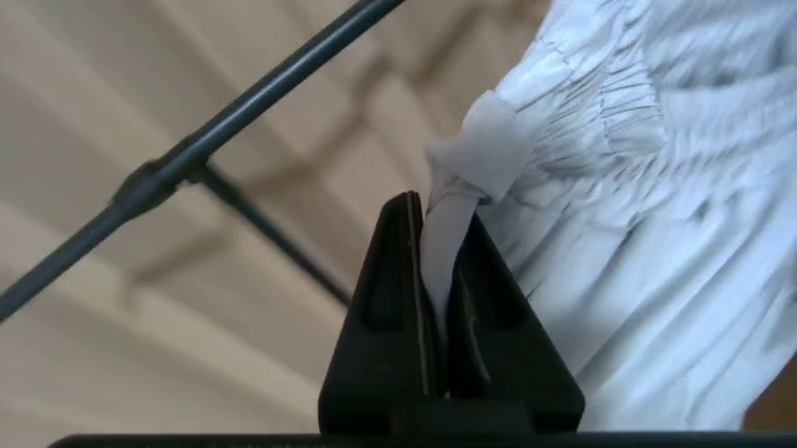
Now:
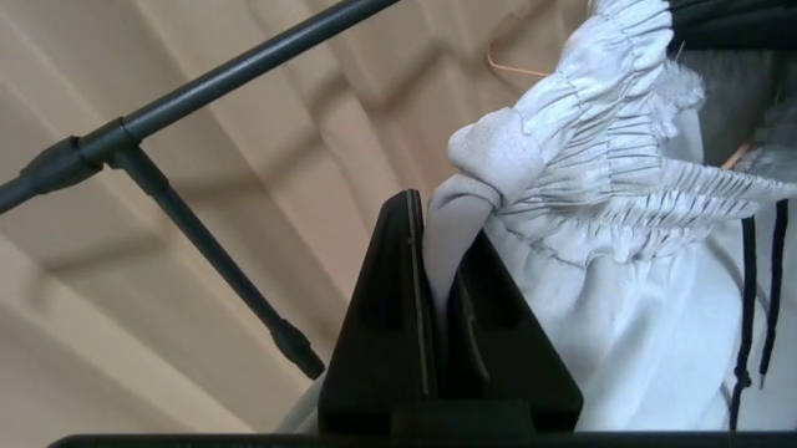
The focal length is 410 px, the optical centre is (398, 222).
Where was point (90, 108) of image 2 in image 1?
[146, 125]
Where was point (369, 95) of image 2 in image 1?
[406, 66]
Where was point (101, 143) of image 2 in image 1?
[173, 165]
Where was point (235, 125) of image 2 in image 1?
[279, 116]
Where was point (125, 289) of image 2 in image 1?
[202, 287]
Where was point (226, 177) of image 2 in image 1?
[277, 169]
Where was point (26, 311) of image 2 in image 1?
[122, 317]
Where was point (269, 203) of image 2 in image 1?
[321, 186]
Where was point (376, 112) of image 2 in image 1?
[418, 81]
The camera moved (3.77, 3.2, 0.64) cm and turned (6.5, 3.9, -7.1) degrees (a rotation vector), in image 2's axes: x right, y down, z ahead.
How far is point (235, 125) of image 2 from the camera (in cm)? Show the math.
Match in image 1: (279, 116)
Lens distortion: small
Without the rotation = (279, 116) rotated by (-6.5, -3.9, 7.1) degrees = (263, 147)
Shift in x = 263 − 235 = 28 px
Pixels from centre = 263 − 398 = -135 px
Depth = (focal length × move right − pixels from centre × move ahead) / shift = (410 × 3.77 − (-135) × 0.64) / 28 = (1545.7 − (-86.4)) / 28 = 1632.1 / 28 = 58.3 cm
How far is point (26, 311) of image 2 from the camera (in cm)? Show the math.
Match in image 1: (122, 317)
Lens distortion: small
Without the rotation = (122, 317) rotated by (-6.5, -3.9, 7.1) degrees = (57, 334)
Shift in x = 57 − 26 = 31 px
Pixels from centre = 57 − 398 = -341 px
Depth = (focal length × move right − pixels from centre × move ahead) / shift = (410 × 3.77 − (-341) × 0.64) / 31 = (1545.7 − (-218.24)) / 31 = 1763.94 / 31 = 56.9 cm
